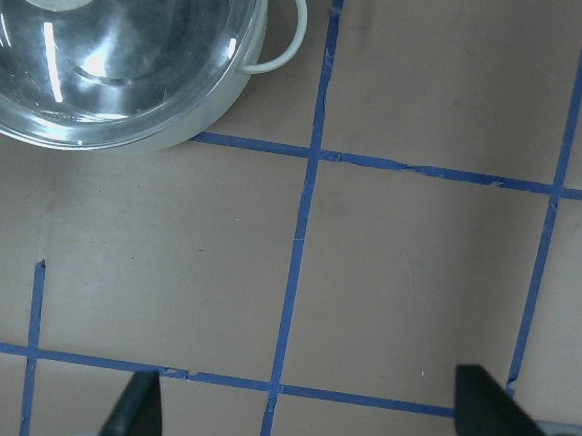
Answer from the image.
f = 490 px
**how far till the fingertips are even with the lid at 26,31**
23.2 centimeters.

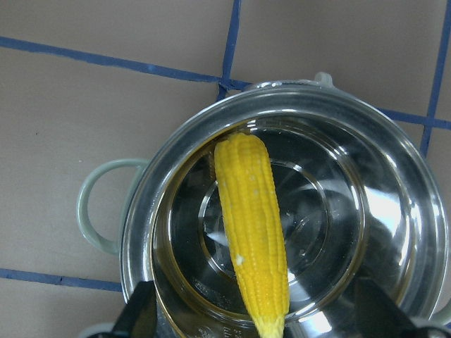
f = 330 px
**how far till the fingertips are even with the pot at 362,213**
15.3 centimeters.

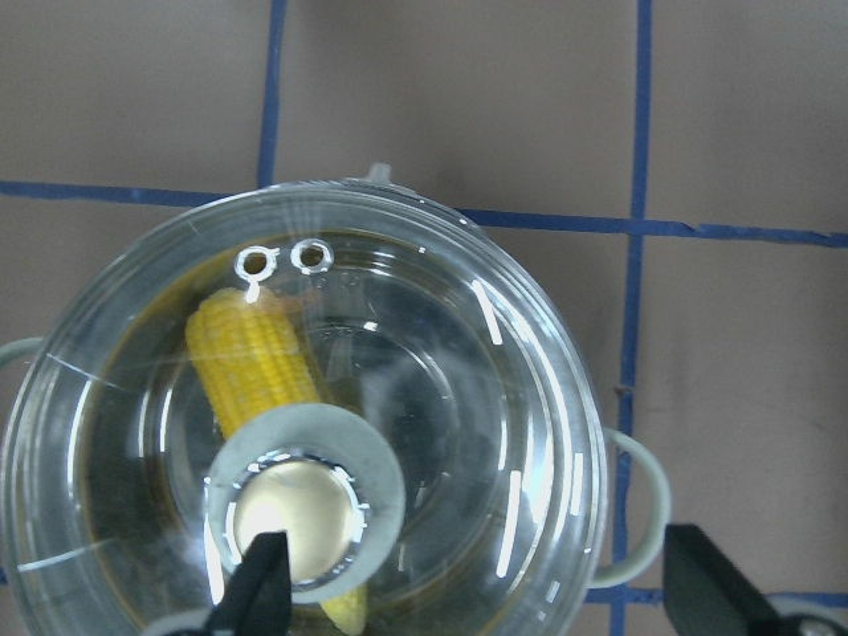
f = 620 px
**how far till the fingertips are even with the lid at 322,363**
19.7 centimeters.

